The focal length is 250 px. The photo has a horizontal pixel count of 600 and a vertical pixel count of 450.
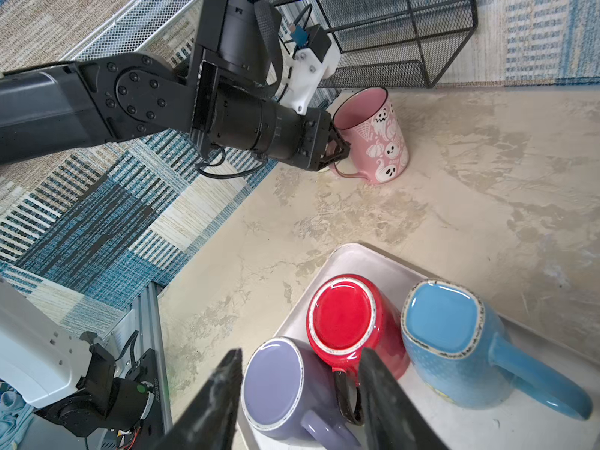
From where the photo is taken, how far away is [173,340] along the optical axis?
501mm

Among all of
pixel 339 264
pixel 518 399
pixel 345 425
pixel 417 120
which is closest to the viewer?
pixel 518 399

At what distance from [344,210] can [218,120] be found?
0.264 metres

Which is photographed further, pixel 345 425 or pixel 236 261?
pixel 236 261

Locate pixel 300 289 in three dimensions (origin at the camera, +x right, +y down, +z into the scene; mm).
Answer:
(2, 94, 399)

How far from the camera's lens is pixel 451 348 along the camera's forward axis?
0.538 ft

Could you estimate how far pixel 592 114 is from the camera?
0.985 ft

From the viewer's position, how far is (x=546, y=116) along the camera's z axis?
33.1 cm

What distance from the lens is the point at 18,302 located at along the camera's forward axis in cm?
28.8

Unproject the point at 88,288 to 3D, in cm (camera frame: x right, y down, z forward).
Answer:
(-51.5, 14.4, 62.1)

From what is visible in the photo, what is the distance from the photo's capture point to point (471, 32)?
0.373m

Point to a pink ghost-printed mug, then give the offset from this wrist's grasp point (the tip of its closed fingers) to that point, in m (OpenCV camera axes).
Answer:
(374, 136), offset (0.105, -0.167, 0.261)

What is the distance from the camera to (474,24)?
0.373 meters

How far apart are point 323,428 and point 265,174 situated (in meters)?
0.624

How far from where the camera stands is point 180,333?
50.2 centimetres

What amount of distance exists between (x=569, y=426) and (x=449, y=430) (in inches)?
3.21

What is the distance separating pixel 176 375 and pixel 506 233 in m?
0.528

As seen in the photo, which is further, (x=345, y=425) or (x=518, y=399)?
(x=345, y=425)
